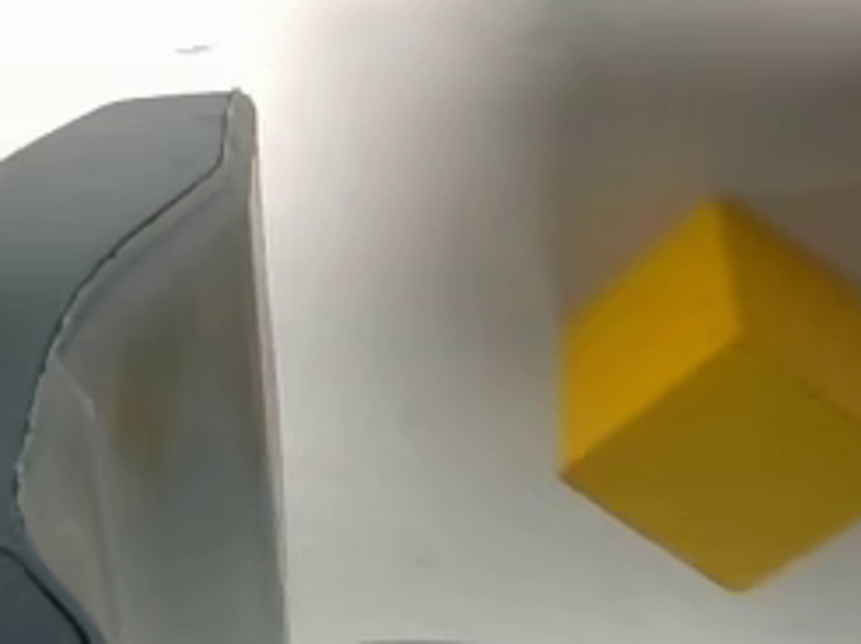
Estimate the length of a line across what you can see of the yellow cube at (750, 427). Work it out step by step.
Actual size: about 5.5 cm
Opposite edges: (618, 276), (839, 529)
Apparent size = sqrt((839 - 618)^2 + (529 - 276)^2) = 336 px
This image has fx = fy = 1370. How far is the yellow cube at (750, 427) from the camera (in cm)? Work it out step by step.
Distance from the camera = focal length * actual size / apparent size = 1370 * 5.5 / 336 = 22.4 cm
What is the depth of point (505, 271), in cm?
25.0
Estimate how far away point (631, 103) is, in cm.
22.6
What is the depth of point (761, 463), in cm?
21.1
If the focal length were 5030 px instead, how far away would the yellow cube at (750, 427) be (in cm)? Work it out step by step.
Distance from the camera = focal length * actual size / apparent size = 5030 * 5.5 / 336 = 82.3 cm
